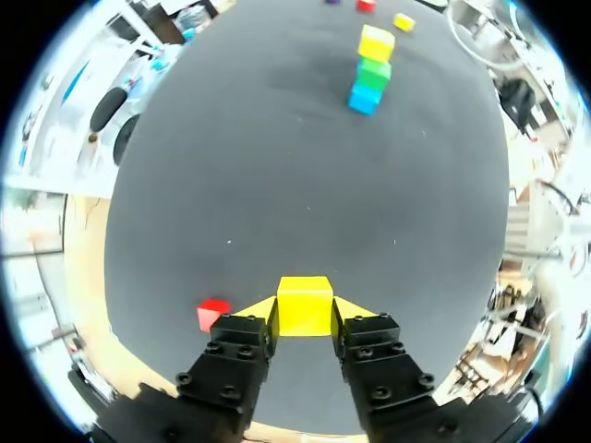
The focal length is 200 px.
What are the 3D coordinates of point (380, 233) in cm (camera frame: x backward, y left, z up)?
(-20.6, -8.5, -0.9)

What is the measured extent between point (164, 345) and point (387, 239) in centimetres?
37.3

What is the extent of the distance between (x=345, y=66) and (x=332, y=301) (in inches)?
11.53

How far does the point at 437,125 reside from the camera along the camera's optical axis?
0.203m

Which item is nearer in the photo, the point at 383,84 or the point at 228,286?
the point at 383,84

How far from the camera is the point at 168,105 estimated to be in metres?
0.211

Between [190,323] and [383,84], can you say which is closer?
[383,84]

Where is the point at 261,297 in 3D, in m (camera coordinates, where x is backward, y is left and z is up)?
(-0.209, 0.049, -0.083)

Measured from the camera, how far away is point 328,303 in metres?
0.103

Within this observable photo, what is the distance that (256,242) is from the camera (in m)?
0.209

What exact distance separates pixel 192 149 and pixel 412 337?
38.9 cm

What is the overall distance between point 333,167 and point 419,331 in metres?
0.246

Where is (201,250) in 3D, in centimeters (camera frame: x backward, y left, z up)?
(-21.0, 12.4, -3.0)

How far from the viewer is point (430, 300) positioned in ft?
0.669

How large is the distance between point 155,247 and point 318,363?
27.0 cm

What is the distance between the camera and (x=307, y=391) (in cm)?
20.8

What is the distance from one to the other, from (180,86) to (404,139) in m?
0.354

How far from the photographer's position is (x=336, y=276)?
20.7cm

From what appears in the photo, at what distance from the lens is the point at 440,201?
20.3 centimetres

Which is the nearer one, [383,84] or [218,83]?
[383,84]

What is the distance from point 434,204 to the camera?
0.204 metres
